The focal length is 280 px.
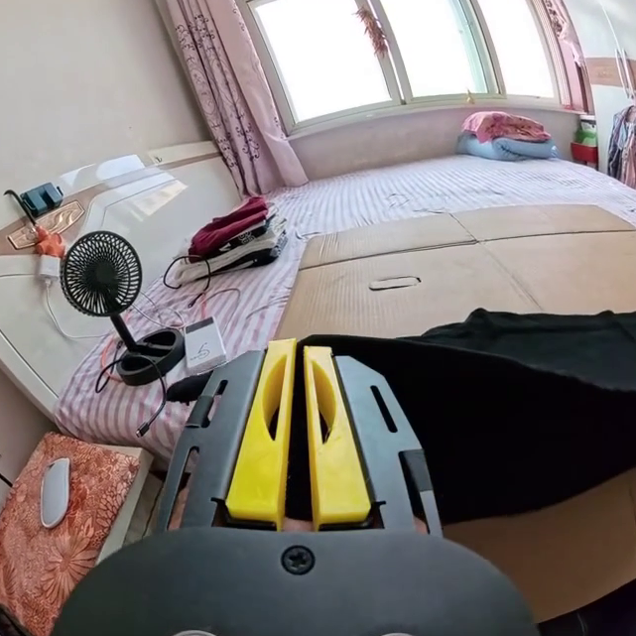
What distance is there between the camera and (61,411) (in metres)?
0.619

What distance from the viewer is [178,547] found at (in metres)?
0.041

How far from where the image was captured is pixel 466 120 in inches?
77.72

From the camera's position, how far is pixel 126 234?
1113 millimetres

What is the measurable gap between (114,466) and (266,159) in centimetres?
268.9

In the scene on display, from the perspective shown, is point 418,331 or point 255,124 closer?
point 418,331

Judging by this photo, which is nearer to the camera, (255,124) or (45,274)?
(45,274)

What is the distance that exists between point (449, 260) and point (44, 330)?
1307mm

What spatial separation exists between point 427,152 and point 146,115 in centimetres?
242.1

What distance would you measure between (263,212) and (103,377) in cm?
82.9

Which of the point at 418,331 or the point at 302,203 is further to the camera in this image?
the point at 302,203

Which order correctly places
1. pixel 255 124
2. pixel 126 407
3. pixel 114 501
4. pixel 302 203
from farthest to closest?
pixel 255 124
pixel 302 203
pixel 126 407
pixel 114 501

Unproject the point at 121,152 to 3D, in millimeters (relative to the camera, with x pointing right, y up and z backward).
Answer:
(-1099, 995, -1208)

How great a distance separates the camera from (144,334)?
0.838 meters

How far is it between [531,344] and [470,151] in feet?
8.141

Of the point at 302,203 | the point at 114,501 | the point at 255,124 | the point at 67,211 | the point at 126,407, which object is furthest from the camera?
the point at 255,124

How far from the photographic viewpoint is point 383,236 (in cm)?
99.9

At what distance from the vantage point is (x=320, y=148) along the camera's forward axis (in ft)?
7.966

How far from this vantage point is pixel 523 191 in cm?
115.8

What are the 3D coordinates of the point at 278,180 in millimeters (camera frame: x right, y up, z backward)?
(-364, 1351, -2541)

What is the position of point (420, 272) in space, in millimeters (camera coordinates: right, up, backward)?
(277, 126, -732)

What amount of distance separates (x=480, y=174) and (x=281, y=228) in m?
1.407

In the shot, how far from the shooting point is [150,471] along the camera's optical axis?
59.9 centimetres
